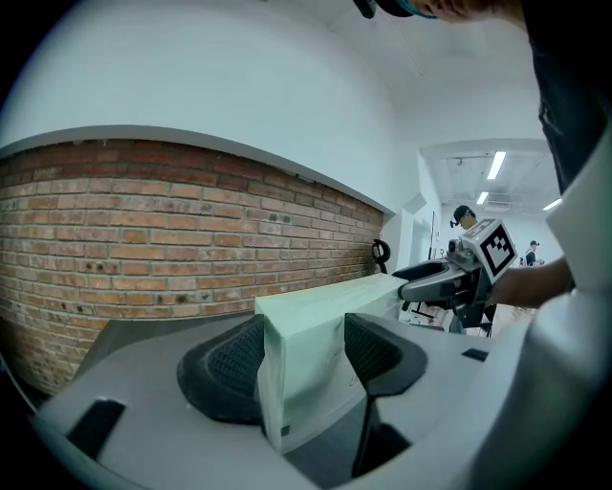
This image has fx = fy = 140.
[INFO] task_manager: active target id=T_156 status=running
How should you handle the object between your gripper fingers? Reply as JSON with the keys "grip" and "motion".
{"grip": "gentle but steady, so its sides aren't crushed", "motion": "slow and smooth, coordinated with the other gripper holding it"}
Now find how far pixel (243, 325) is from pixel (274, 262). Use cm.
62.4cm
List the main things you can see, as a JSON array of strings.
["brick wall", "white upper wall", "gripper fingers", "pale boxy object", "second gripper with a black-and-white marker", "people", "ceiling lights"]
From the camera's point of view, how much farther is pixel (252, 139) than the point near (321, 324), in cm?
33.8cm
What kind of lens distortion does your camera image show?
Strong fisheye distortion
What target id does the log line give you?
The target id is T_156.
